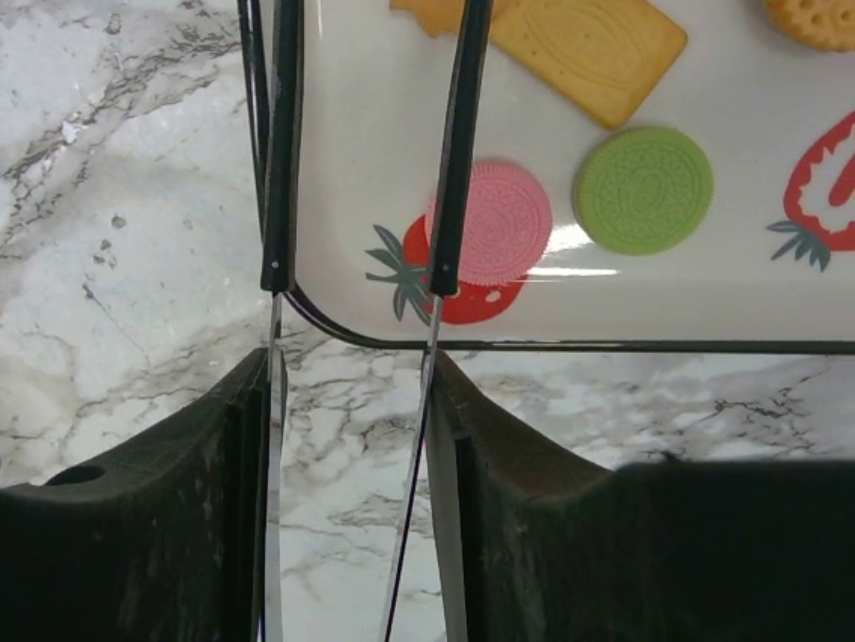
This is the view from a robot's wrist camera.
Sliding the yellow rectangle straight sideways out of the frame, which way is the shorter trip, right or left?
A. right
B. left
-> A.
To widen the gap between the green round located at (645,190) and the pink round located at (502,222), which way in the picture should the green round located at (645,190) be slid, left or right?
A. left
B. right
-> B.
Which of the yellow rectangle or the pink round located at (502,222) leaves more empty space between itself and the top of the image?
A. the pink round
B. the yellow rectangle
-> A.
Along the camera's left-right direction, which way would the pink round located at (502,222) have to move to get farther from the green round located at (645,190): left or right?
A. right
B. left
-> B.
From which side should air be blown at the yellow rectangle to move it toward the photo's middle, left or right?
A. right
B. left
-> A.
